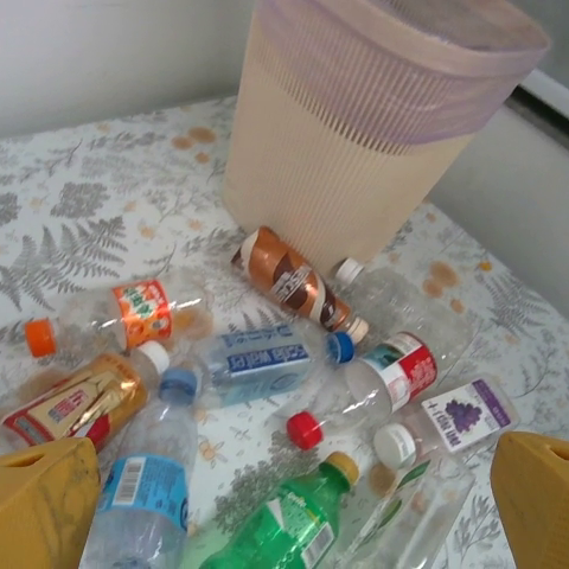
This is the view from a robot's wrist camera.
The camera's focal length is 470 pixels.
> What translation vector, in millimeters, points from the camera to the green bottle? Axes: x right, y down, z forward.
2, 174, 324
